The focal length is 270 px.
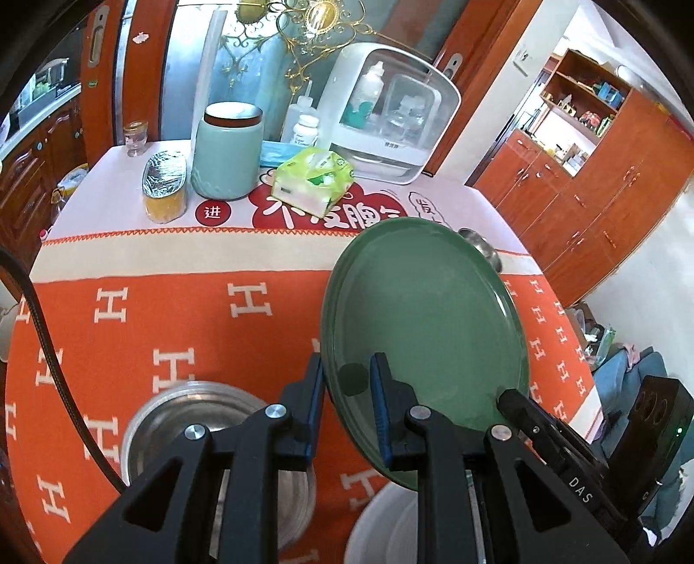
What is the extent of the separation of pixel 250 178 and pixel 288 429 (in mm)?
388

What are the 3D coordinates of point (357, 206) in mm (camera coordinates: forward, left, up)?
(477, -23, 163)

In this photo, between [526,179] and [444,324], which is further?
[526,179]

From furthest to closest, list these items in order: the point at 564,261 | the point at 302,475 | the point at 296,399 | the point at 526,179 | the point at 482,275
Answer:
the point at 526,179
the point at 564,261
the point at 482,275
the point at 302,475
the point at 296,399

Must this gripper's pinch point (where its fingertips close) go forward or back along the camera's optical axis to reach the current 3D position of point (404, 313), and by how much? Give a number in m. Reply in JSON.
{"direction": "forward", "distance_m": 0.028}

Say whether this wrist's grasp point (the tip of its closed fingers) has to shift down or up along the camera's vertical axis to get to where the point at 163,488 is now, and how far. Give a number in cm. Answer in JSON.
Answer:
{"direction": "down", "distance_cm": 1.7}

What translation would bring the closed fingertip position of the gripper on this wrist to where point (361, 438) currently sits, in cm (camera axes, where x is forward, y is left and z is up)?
(-2.2, -0.8, -3.1)

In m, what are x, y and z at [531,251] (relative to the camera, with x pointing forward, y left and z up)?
(1.714, -1.469, 0.335)

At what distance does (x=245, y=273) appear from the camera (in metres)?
0.31

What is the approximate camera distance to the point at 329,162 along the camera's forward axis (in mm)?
413

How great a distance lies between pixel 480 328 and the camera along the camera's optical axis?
0.588ft

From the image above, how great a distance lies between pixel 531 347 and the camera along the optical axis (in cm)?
43.1

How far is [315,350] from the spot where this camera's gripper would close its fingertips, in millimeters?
161

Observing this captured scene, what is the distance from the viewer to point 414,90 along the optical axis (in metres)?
0.42

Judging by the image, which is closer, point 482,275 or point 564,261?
point 482,275

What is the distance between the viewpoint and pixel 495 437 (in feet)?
0.20

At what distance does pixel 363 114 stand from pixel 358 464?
22.21 inches

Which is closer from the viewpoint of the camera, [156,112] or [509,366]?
[509,366]

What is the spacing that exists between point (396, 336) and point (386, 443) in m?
0.09

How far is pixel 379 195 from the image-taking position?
53.0 centimetres

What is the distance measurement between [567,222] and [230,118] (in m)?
2.12

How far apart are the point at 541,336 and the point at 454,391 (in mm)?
479

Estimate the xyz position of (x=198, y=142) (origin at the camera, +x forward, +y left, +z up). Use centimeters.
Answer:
(29.0, 20.8, 21.5)

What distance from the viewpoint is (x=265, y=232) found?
35.8 centimetres

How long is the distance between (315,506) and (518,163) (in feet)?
8.09

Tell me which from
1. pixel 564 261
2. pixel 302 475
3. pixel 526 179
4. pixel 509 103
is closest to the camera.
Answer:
pixel 302 475

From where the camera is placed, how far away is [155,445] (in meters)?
0.15
